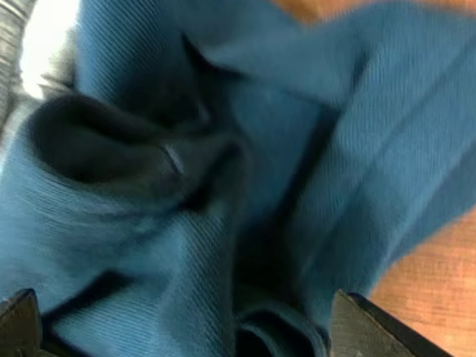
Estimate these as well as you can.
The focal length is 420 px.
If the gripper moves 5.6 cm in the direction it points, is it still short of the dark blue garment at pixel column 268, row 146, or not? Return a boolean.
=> true
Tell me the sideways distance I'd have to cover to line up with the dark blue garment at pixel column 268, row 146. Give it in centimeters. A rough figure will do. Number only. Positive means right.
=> 3
